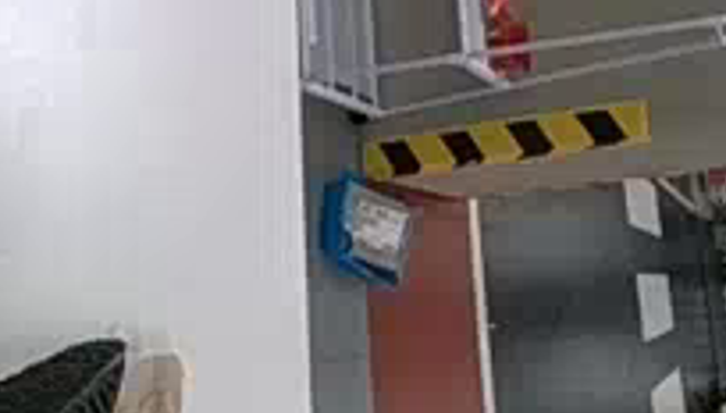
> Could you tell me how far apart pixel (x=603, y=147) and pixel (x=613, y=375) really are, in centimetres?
340 centimetres
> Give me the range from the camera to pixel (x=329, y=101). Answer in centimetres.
208 centimetres
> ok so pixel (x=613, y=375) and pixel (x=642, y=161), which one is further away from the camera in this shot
pixel (x=613, y=375)
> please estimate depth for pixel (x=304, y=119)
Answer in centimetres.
197 centimetres
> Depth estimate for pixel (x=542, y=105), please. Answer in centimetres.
194 centimetres
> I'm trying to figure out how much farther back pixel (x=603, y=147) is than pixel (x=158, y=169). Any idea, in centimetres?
158 centimetres
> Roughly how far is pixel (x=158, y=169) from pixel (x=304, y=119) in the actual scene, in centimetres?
164 centimetres
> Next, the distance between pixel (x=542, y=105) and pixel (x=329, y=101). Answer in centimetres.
57 centimetres
